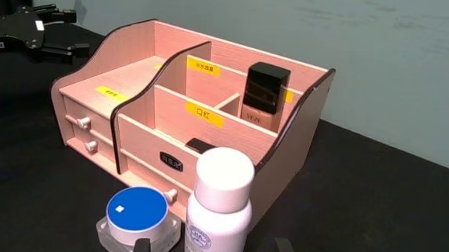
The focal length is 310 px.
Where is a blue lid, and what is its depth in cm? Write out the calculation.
Location: (137, 208)
Endpoints: (106, 208), (167, 208)
Apparent size = 167 - 106 = 61 px
True size ≈ 5.3 cm
Depth = focal length * true size / apparent size = 310 * 5.3 / 61 = 26.9 cm
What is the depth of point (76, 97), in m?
0.37
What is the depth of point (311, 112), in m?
0.32
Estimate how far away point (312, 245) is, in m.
0.31
